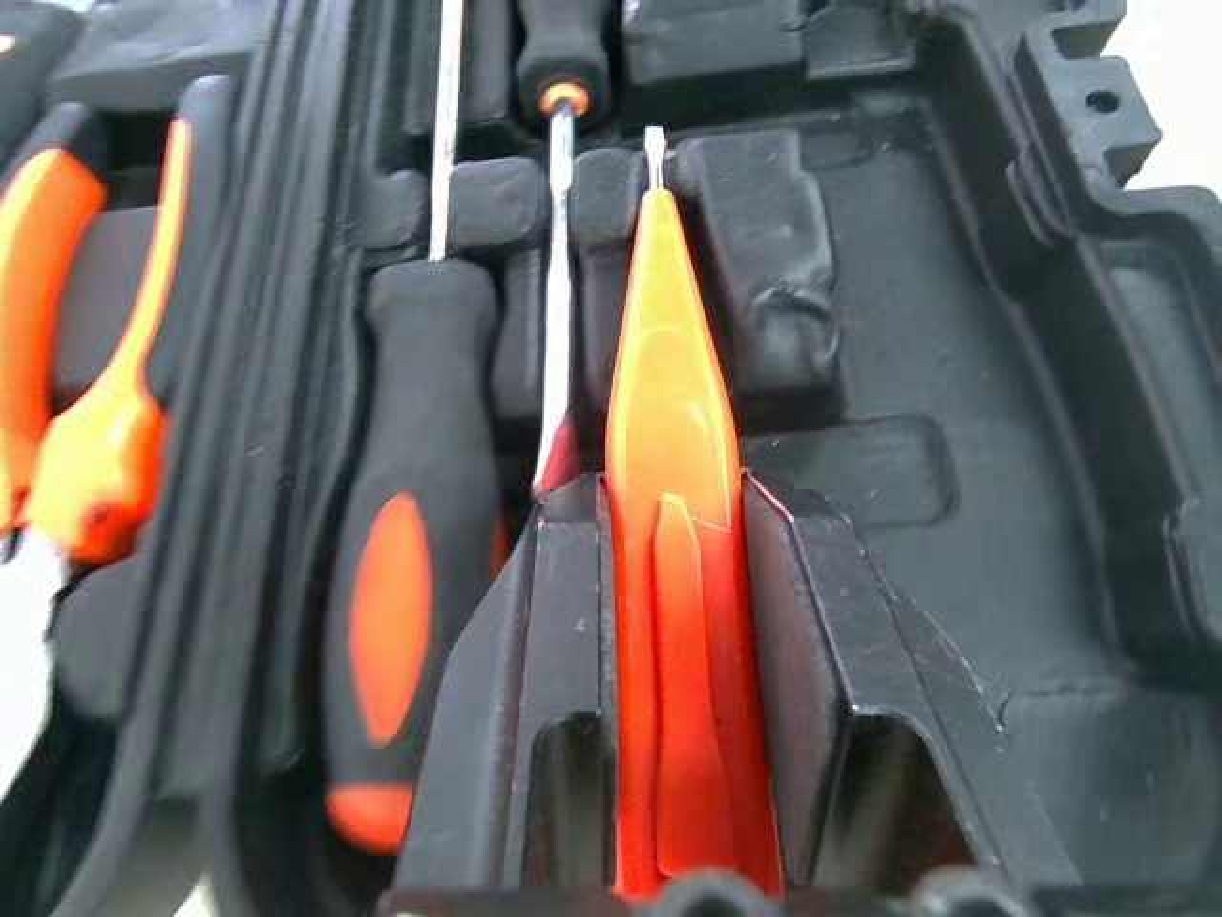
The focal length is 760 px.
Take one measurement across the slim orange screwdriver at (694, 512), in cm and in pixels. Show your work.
Real size ≈ 1.5 cm
Edges: (610, 516), (742, 510)
Size in the image = √((742 − 610)² + (516 − 510)²) = 132 px
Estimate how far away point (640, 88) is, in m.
0.15
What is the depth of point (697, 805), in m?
0.08
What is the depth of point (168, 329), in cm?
12.8
